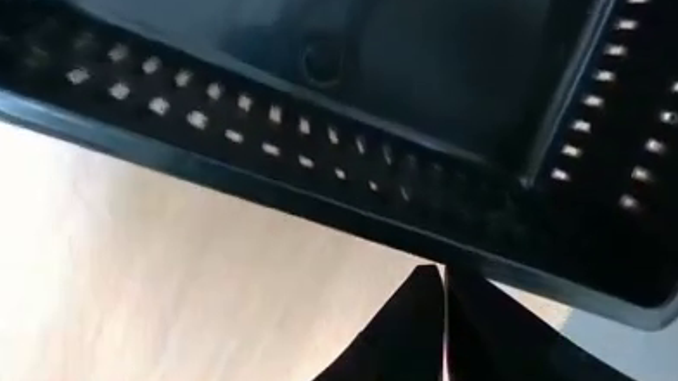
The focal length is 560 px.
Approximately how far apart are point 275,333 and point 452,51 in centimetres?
9.4

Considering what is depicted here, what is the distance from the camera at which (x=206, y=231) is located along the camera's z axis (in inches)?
6.09

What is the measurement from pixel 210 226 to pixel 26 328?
5.5 centimetres

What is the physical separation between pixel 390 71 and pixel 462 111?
0.023m

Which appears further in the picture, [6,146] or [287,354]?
[287,354]

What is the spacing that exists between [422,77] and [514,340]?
0.093m

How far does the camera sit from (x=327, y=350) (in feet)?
0.548

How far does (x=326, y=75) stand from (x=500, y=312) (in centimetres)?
8.6

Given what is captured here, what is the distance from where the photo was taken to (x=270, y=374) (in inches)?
6.55

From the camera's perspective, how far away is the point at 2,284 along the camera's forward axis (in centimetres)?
15.2

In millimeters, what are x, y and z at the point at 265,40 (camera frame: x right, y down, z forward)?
(-18, -37, 143)

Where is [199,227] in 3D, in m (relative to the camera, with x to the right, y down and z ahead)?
(-0.037, 0.010, 0.154)

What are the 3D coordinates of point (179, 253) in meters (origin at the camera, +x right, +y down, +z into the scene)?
(-0.043, 0.017, 0.155)

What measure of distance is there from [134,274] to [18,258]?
29 millimetres

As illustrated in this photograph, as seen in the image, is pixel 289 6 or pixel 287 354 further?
pixel 287 354

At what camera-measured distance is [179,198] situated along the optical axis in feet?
0.498

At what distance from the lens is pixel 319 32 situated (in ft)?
0.472

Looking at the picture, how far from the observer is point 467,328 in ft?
0.266

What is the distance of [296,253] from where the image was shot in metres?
0.159

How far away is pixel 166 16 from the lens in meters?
0.139
